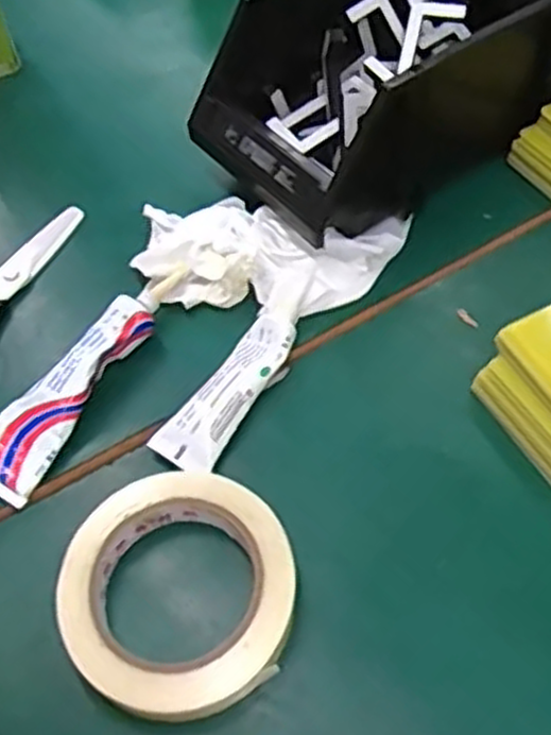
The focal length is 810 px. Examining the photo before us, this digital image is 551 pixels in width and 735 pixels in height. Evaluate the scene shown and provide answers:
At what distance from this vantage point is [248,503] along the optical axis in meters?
0.423

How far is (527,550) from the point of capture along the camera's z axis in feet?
1.447

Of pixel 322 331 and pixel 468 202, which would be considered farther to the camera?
pixel 468 202

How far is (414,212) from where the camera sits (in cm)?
55.9

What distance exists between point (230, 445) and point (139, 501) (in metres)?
0.066

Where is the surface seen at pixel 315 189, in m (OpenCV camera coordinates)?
(0.026, -0.112, 0.500)

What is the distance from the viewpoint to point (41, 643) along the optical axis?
40.2 centimetres

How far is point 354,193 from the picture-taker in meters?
0.511

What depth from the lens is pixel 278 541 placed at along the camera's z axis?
415mm

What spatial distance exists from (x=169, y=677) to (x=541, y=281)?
32.8cm

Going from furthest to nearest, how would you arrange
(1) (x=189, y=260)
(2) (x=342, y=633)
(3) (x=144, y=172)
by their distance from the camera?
(3) (x=144, y=172), (1) (x=189, y=260), (2) (x=342, y=633)

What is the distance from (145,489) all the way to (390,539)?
13.3cm

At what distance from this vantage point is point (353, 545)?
0.448m

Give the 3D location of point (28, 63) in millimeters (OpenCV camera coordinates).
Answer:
(-225, -276, 705)

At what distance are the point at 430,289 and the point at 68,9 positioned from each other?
1.545 feet

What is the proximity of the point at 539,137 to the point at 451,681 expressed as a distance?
0.364 metres

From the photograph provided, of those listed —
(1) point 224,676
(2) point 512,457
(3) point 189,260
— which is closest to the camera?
(1) point 224,676

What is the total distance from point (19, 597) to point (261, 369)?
175 mm

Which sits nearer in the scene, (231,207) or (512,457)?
(512,457)

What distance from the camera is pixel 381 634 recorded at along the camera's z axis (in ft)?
1.389

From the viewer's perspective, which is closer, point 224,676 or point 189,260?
point 224,676

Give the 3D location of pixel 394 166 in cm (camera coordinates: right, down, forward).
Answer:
(7.8, -13.2, 51.9)

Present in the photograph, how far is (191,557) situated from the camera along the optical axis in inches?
17.31
